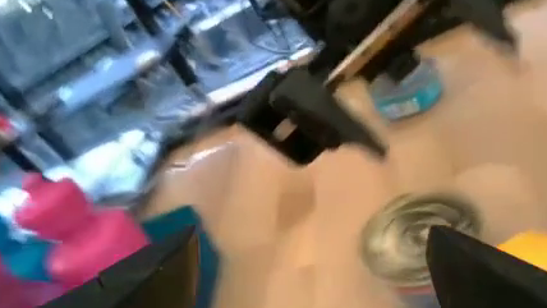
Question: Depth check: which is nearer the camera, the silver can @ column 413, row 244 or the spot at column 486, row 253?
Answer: The spot at column 486, row 253 is the nearer one.

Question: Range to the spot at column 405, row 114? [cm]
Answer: The spot at column 405, row 114 sits about 50.1 cm away.

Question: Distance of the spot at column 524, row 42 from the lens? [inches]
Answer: About 20.6 in from the camera.

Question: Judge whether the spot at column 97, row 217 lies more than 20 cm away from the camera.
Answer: Yes.

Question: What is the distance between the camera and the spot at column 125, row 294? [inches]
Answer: It's about 2.6 in away.

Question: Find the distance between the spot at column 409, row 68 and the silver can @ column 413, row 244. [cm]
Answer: Straight line: 12.6 cm.

